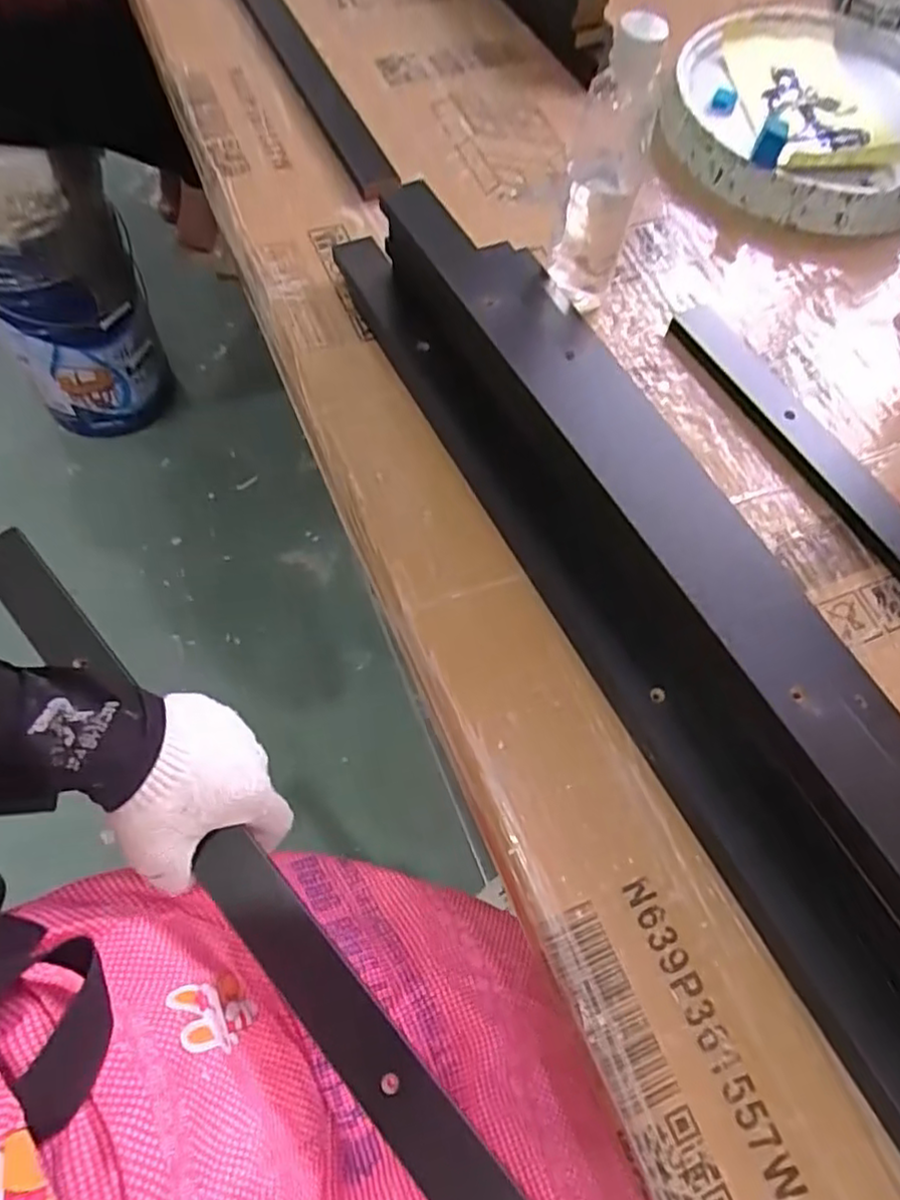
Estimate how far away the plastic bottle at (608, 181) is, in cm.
47.5
